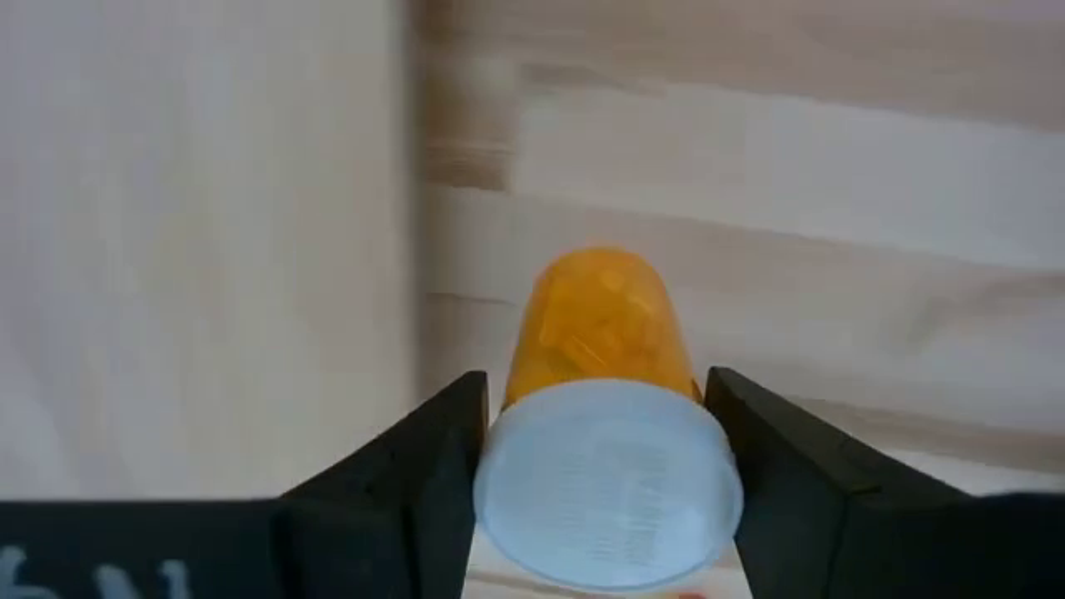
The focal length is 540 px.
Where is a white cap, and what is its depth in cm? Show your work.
Pixel: (608, 491)
Opposite edges: (475, 485), (741, 485)
Size in pixels = 741 − 475 = 266 px
True size ≈ 4.1 cm
Distance from the camera = focal length × true size ÷ size in pixels = 540 × 4.1 ÷ 266 = 8.3 cm
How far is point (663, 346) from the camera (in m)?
0.102
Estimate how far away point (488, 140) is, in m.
0.183
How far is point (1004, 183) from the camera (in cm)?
17.4
